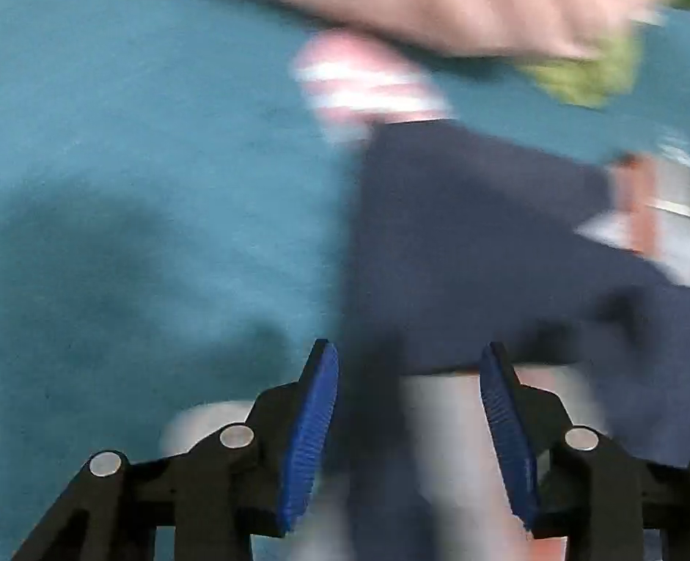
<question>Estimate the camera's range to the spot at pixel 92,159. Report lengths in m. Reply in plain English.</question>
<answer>From the viewpoint of this photo, the spot at pixel 92,159 is 0.152 m away.</answer>
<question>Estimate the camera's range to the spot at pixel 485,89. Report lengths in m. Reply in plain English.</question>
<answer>From the viewpoint of this photo, the spot at pixel 485,89 is 0.226 m away.</answer>
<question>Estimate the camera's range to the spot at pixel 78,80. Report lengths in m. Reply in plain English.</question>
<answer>From the viewpoint of this photo, the spot at pixel 78,80 is 0.162 m away.</answer>
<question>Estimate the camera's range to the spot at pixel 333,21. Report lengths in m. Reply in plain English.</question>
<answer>From the viewpoint of this photo, the spot at pixel 333,21 is 0.206 m away.</answer>
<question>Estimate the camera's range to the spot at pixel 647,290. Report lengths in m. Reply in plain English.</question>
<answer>From the viewpoint of this photo, the spot at pixel 647,290 is 0.185 m away.</answer>
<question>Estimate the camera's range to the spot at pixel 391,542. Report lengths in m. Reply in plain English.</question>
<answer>From the viewpoint of this photo, the spot at pixel 391,542 is 0.130 m away.</answer>
